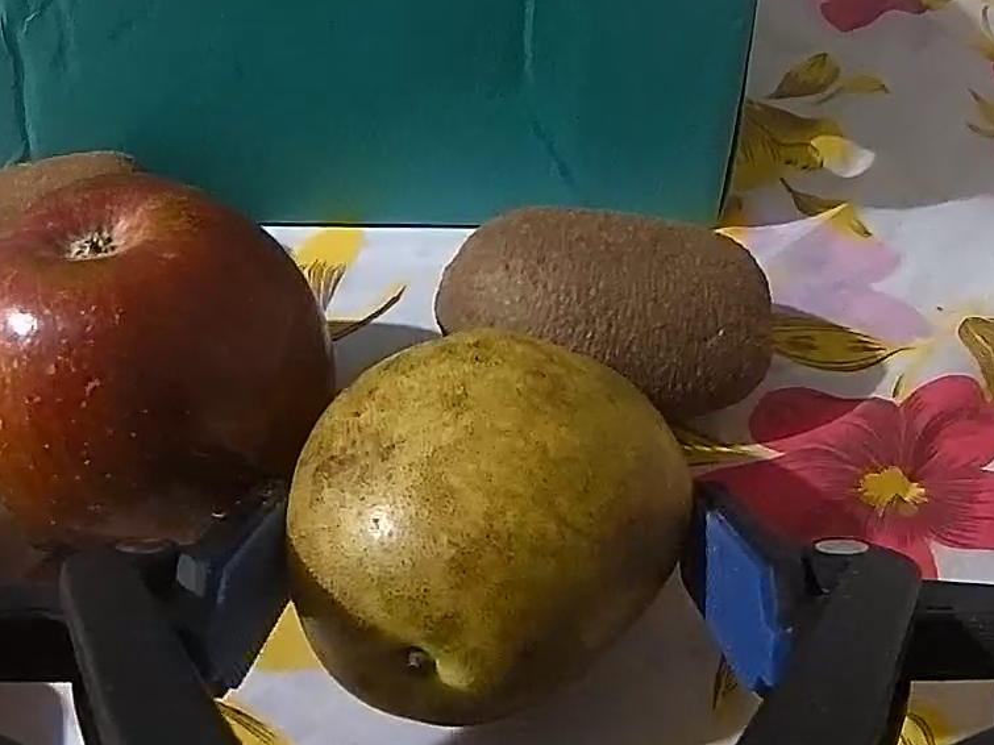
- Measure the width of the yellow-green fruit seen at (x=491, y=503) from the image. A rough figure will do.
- 5 cm.
